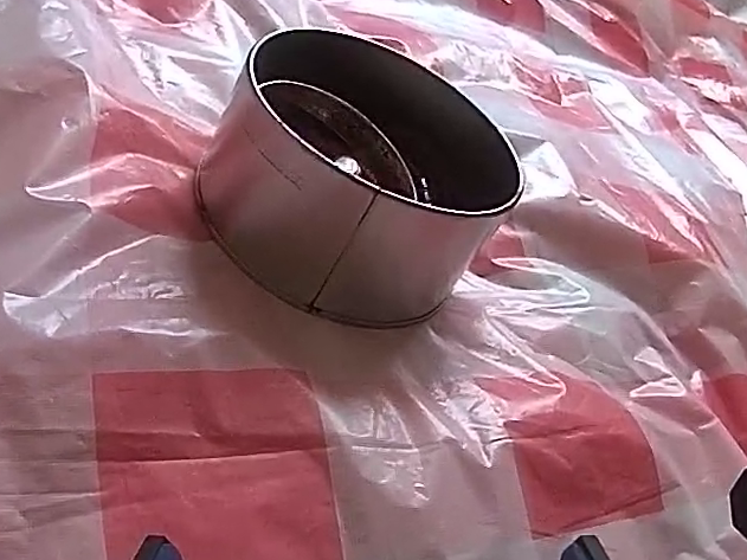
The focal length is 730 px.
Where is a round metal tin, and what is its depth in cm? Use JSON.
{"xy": [348, 197], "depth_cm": 19.5}
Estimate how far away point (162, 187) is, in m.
0.217
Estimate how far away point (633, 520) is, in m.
0.217
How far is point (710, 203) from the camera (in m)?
0.360
